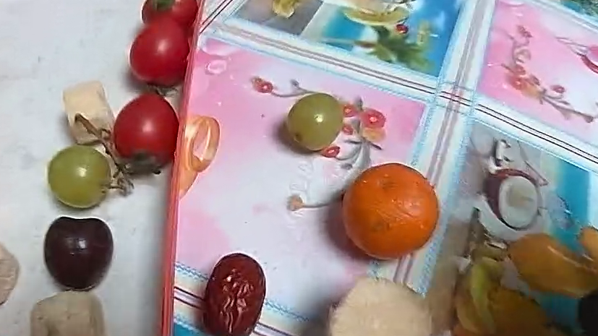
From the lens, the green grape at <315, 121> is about seven inches away.
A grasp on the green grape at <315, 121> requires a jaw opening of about one inch.
